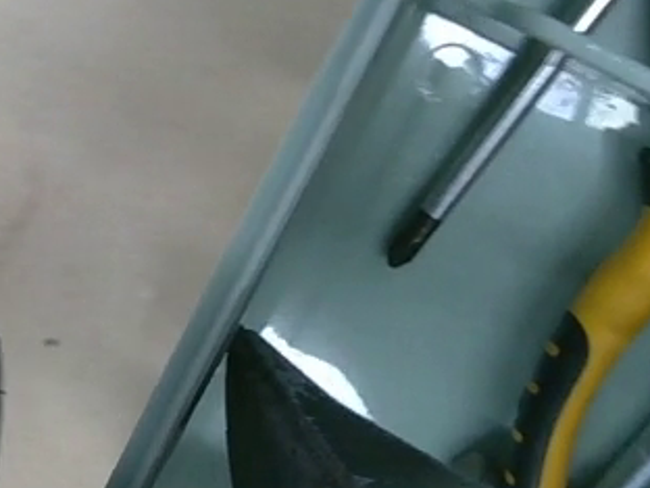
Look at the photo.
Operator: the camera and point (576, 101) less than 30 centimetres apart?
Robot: yes
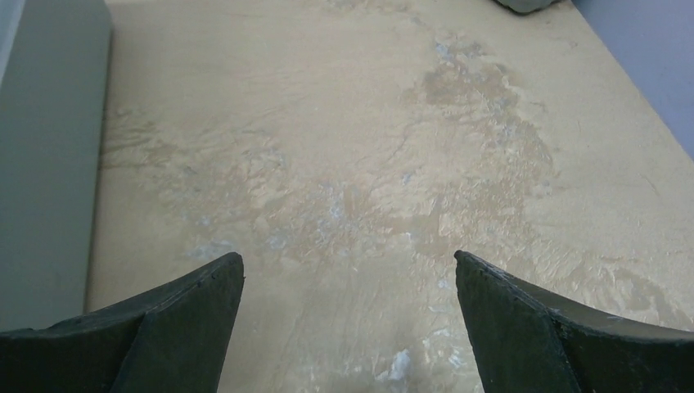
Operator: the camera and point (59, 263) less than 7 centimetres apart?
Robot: no
